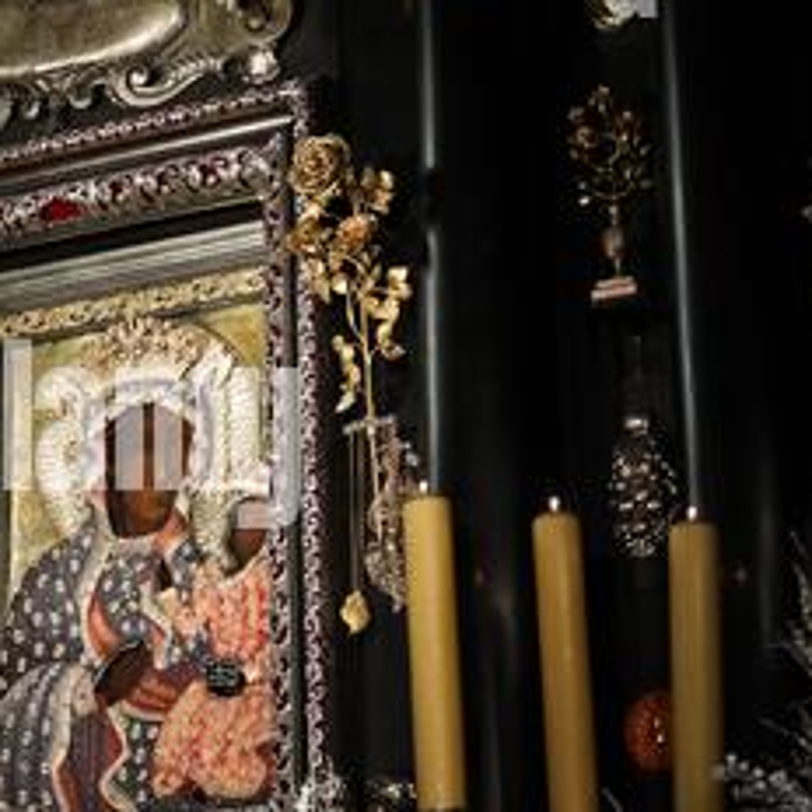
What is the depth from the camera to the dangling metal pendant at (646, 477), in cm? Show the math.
Edge pixels: (643, 414), (642, 558)
True span across the line of sight ~ 30.0 cm
Span in pixels = sqrt((643 - 642)**2 + (558 - 414)**2) = 144 px
Focal length ~ 3060 px
Distance from the camera = focal length * true span / span in pixels = 3060 * 30.0 / 144 = 637.5 cm
